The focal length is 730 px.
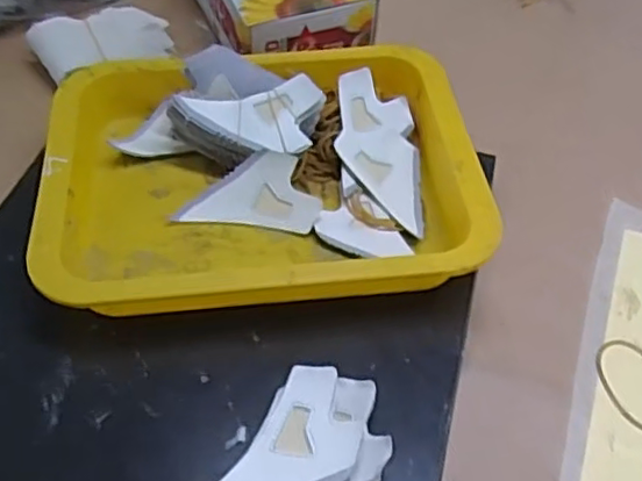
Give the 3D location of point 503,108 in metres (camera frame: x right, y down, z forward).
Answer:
(0.137, -0.099, 0.557)

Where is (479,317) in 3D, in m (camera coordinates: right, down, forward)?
(0.094, 0.046, 0.436)

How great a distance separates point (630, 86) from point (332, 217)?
11.22 inches

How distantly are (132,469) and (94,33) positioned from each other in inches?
13.70

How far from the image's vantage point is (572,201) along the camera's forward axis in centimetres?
49.8

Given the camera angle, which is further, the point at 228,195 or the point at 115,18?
the point at 115,18

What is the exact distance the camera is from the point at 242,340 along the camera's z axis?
15.64 inches

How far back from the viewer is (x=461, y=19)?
2.004 feet

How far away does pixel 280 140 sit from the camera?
44.6 cm

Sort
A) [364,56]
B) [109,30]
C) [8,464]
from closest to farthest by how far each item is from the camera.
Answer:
[8,464] → [364,56] → [109,30]

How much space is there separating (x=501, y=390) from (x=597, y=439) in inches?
2.10

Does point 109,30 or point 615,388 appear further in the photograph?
point 109,30

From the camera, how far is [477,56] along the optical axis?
589 mm

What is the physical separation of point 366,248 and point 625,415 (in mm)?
167

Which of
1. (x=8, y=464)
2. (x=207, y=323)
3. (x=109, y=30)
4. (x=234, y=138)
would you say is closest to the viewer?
(x=8, y=464)

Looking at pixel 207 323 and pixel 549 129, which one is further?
pixel 549 129

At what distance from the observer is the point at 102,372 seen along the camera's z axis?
383mm

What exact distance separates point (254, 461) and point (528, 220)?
0.26 m

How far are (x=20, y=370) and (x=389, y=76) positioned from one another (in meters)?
0.29

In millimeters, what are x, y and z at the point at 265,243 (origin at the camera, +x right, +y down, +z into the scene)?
(-33, 2, 437)

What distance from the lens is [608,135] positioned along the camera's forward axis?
53.8 cm

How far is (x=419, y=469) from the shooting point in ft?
1.16

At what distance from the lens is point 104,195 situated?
45.4 cm
